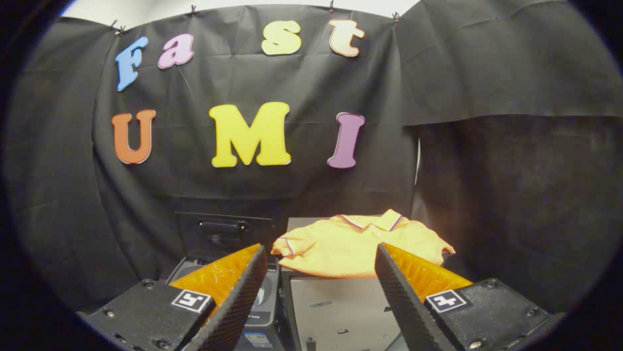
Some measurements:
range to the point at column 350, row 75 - 0.94 metres
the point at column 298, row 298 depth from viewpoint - 0.41 metres
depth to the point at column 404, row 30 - 0.83 metres
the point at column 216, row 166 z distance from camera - 0.91 metres
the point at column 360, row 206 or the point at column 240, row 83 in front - the point at column 240, row 83
